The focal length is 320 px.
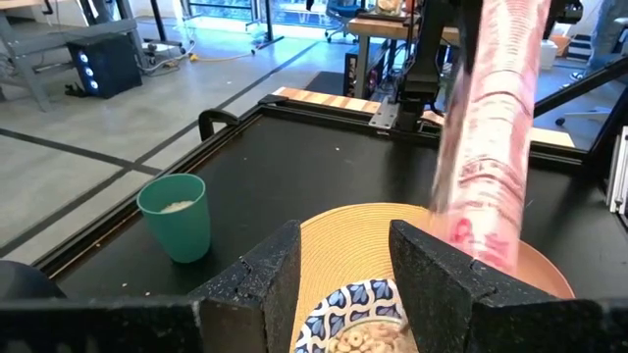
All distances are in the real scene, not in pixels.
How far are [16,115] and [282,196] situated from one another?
333.6 cm

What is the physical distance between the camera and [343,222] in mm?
493

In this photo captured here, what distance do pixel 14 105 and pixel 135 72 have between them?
105.2 centimetres

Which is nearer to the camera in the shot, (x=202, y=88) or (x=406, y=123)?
(x=406, y=123)

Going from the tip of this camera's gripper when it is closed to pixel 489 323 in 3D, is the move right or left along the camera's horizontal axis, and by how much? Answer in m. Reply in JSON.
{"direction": "right", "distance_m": 0.020}

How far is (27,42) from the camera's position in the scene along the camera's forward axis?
8.746 feet

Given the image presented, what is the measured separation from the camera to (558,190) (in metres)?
0.568

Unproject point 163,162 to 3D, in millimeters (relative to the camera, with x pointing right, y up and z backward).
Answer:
(-1034, 115, -2129)

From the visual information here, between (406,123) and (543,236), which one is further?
(406,123)

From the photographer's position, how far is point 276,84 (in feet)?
10.740

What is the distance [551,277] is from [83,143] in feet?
9.213

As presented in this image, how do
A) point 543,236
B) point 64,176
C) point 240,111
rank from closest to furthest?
1. point 543,236
2. point 64,176
3. point 240,111

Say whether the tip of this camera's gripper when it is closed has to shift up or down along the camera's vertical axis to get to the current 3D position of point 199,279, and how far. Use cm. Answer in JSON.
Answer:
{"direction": "down", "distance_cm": 11.1}

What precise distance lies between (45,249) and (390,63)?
2802mm

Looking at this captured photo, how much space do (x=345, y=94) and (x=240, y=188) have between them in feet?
7.717

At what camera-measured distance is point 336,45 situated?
4528 mm

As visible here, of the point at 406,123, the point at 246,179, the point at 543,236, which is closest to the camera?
the point at 543,236

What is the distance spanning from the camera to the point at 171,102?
2.915 meters

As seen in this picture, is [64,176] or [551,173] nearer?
[551,173]

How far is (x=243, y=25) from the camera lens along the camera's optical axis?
5015 mm

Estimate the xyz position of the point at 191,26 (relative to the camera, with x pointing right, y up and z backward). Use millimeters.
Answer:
(-1997, 2430, -5024)

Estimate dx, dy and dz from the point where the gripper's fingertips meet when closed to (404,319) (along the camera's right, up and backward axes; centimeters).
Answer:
(8.5, -13.3, -23.4)

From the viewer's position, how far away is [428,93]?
25.07 inches

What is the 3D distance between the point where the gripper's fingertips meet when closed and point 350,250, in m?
0.350

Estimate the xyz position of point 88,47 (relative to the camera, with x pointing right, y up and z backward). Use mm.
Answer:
(-1969, 1137, -2708)

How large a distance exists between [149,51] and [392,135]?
3911 millimetres

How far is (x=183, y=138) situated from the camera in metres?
2.378
